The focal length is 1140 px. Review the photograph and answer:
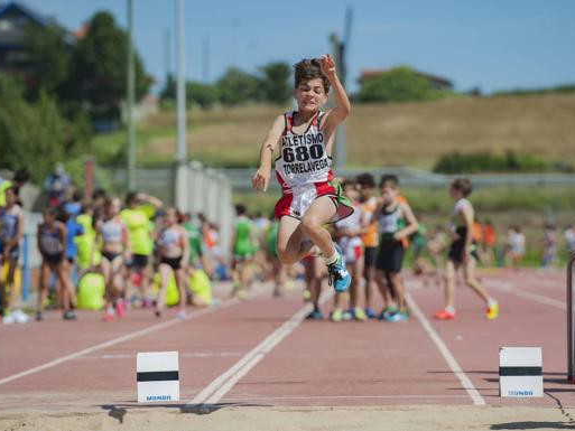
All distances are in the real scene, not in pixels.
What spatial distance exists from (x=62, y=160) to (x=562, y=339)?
153 ft

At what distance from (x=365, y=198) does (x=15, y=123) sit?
4234cm

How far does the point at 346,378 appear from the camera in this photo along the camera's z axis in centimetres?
1000

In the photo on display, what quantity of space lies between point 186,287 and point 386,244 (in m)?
6.29

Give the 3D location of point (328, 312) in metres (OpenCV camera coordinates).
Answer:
(0.72, 1.69, 19.76)

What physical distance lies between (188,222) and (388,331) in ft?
35.6

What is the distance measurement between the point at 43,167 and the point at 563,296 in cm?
3745

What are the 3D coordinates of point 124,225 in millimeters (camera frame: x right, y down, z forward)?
(-2651, 165, 18612)

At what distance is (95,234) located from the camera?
65.4 ft

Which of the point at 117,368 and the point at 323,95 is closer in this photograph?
the point at 323,95

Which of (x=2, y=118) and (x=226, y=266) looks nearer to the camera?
(x=226, y=266)

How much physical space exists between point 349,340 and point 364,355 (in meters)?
1.77

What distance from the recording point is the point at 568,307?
30.7 feet

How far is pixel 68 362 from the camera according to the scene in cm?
1188

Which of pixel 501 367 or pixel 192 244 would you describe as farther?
pixel 192 244

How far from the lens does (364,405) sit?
820cm

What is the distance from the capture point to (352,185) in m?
17.2

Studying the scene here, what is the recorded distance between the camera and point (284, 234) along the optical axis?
888 cm

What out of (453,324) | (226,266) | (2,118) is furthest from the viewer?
(2,118)

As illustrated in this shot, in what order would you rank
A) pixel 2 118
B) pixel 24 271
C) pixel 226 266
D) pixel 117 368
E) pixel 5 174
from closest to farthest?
pixel 117 368, pixel 24 271, pixel 5 174, pixel 226 266, pixel 2 118

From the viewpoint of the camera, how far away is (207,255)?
30.6 meters

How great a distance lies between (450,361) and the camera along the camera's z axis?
37.6 feet

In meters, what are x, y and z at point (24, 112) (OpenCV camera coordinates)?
(-13.44, -5.26, 58.29)
